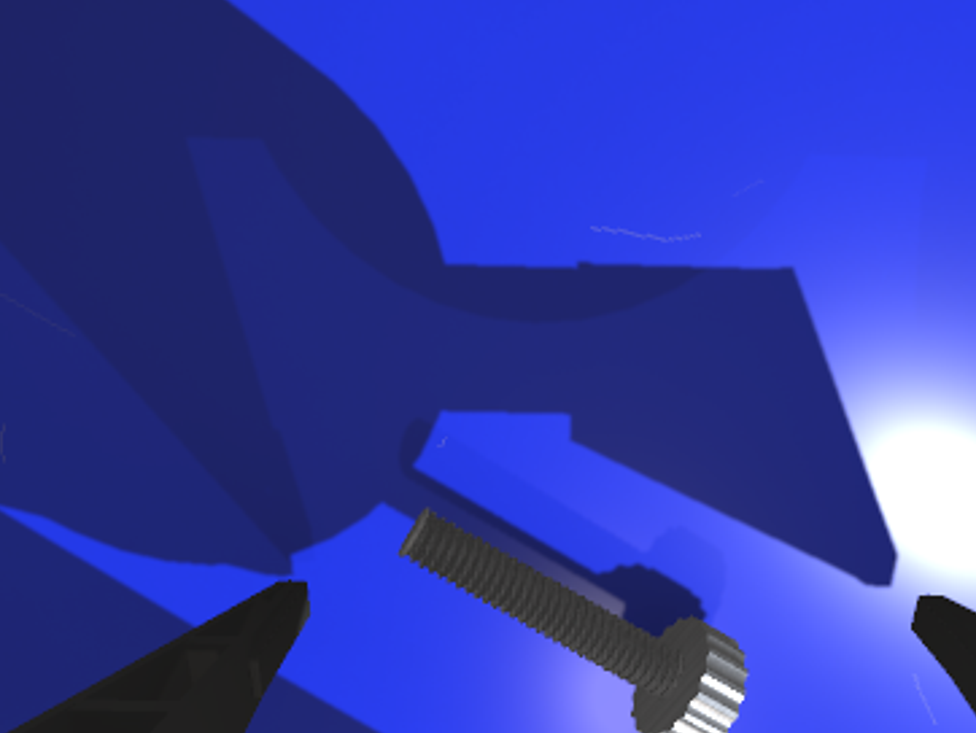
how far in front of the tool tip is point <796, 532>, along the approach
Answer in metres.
About 0.006 m.
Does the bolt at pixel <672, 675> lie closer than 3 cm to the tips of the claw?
Yes.
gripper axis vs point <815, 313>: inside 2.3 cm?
No.
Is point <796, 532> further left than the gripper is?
No.
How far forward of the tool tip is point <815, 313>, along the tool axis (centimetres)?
About 0.6 cm.
